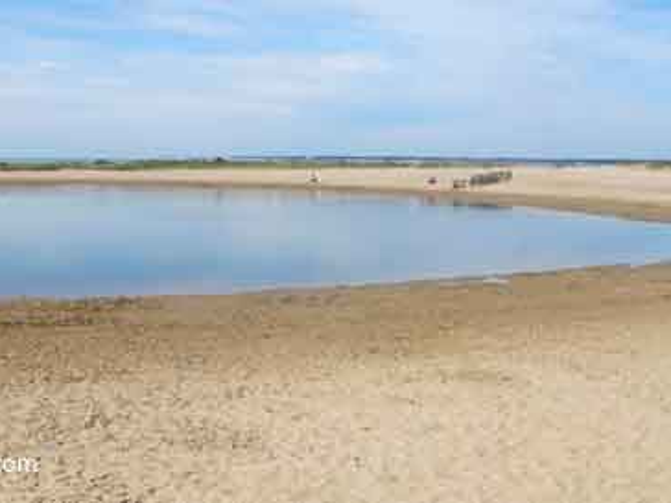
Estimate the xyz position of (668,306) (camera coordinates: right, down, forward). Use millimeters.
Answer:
(4844, 805, 13646)

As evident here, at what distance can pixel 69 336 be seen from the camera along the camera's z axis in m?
11.0

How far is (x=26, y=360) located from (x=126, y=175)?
6268 cm

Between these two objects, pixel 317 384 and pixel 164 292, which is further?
pixel 164 292

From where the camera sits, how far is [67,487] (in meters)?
5.99

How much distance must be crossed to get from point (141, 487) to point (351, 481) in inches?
53.0

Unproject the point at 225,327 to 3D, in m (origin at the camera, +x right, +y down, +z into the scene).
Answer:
(-1.38, 0.95, 11.96)

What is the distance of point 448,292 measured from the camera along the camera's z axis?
15673mm

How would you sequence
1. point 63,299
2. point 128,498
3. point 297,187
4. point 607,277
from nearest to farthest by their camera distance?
point 128,498
point 63,299
point 607,277
point 297,187

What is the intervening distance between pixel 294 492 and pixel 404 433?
4.77 ft

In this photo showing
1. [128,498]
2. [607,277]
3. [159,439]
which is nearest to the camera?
[128,498]

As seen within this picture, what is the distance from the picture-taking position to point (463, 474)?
635 cm

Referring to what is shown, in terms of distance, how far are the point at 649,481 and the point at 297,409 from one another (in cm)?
290

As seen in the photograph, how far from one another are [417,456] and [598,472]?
4.09 ft

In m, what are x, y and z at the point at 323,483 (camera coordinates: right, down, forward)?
(-0.08, 1.52, 6.18)

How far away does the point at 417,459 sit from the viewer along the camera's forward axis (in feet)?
21.7

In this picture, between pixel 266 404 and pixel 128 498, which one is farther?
pixel 266 404

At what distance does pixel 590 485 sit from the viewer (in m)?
6.15

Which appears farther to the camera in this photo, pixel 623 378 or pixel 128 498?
pixel 623 378

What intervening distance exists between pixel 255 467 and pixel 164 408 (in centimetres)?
162

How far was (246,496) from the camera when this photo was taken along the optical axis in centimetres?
593

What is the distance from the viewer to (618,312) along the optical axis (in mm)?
13115

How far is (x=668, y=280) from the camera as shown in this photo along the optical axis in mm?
16997
